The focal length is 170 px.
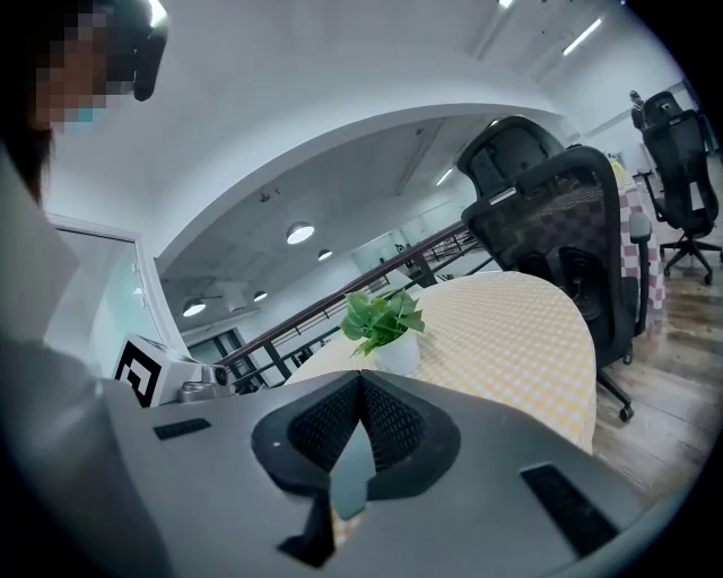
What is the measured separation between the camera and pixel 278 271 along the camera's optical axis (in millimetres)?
4939

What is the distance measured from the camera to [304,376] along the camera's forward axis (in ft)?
2.010

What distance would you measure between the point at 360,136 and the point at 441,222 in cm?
506.6

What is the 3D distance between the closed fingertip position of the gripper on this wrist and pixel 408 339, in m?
0.250

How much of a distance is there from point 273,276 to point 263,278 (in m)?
0.346

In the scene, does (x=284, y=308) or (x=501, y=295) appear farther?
(x=284, y=308)

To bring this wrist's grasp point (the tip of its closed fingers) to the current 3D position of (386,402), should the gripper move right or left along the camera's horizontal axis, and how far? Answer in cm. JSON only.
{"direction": "right", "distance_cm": 2.0}

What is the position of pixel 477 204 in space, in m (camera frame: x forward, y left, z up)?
(0.430, -0.354, 0.251)

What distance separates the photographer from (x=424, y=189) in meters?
5.114

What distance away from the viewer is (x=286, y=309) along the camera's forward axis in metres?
5.128

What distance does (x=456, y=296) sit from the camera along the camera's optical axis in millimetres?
564

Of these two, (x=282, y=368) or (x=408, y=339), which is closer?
(x=408, y=339)

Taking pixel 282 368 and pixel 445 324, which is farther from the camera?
pixel 282 368

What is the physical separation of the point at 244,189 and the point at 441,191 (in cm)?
613.1

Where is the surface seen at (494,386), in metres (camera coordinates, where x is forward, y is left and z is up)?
(0.192, -0.198, -0.148)

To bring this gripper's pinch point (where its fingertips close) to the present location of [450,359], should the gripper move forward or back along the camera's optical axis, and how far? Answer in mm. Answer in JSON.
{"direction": "forward", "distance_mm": 201}

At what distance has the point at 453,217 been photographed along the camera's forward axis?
5360 mm

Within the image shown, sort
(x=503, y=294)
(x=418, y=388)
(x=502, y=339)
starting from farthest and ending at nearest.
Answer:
1. (x=503, y=294)
2. (x=502, y=339)
3. (x=418, y=388)

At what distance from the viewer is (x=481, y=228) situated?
1.610 feet

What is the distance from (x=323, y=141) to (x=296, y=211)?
283.6 cm

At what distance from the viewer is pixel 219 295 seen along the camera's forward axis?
357.9 cm

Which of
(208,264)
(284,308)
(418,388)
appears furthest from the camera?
(284,308)

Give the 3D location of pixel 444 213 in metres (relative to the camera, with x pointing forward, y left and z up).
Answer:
(5.367, -2.934, 2.582)

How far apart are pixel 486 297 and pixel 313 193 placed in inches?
153.78

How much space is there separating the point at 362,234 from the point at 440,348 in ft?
16.351

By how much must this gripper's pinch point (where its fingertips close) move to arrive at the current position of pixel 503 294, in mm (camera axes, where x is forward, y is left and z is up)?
(284, -401, 34)

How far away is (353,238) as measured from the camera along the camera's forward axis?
5009mm
